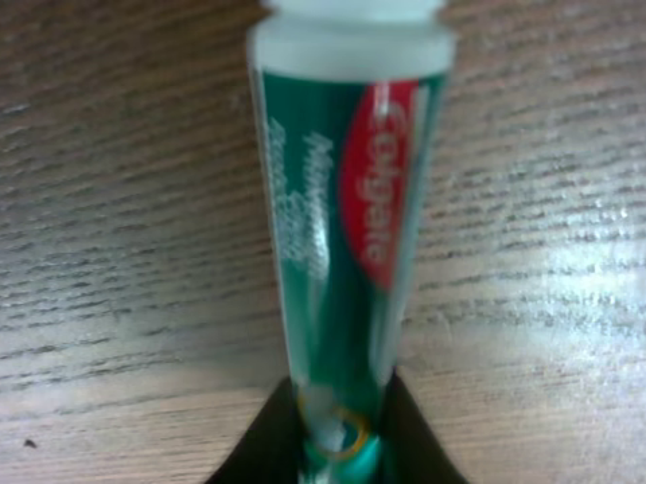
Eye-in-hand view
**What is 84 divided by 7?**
It is 12

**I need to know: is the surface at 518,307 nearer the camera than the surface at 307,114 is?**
Nope.

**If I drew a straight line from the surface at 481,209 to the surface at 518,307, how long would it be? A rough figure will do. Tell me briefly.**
The real-world distance between the surface at 481,209 and the surface at 518,307 is approximately 1 in.

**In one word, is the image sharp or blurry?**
Blurry

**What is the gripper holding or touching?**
A green and red toothpaste tube

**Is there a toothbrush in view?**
No, there is no toothbrush in view.

